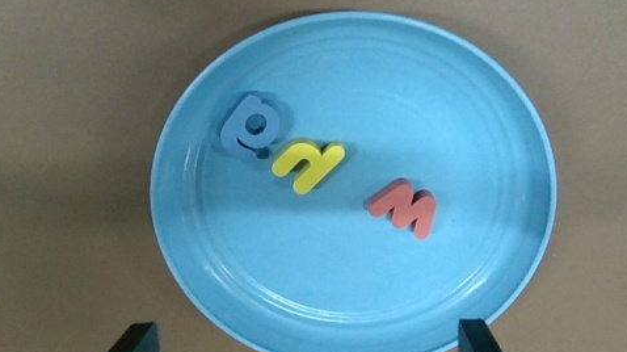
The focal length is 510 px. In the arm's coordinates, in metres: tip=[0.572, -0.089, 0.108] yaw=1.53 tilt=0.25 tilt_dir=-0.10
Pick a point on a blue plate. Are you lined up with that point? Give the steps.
Blue plate: at (310, 279)
Spot straight below the gripper: (323, 184)
Gap right in the picture ≈ -0.009 m
Gap up in the picture ≈ -0.057 m
Picture right, in the arm's axes = (cos(yaw), sin(yaw)) = (cos(1.53), sin(1.53)) = (0.041, 0.999)
Picture up, in the arm's axes = (-sin(yaw), cos(yaw)) = (-0.999, 0.041)
Move = gap right × picture right + gap up × picture up = -0.009 × (0.041, 0.999) + (-0.057) × (-0.999, 0.041) = (0.057, -0.011) m
New position = tip + move = (0.572, -0.089) + (0.057, -0.011) = (0.629, -0.100) m
Length of the move = √(0.057² + (-0.011)²) = 0.058 m
Lined up (within 0.02 m)? 0.058 ≥ 0.02, so no
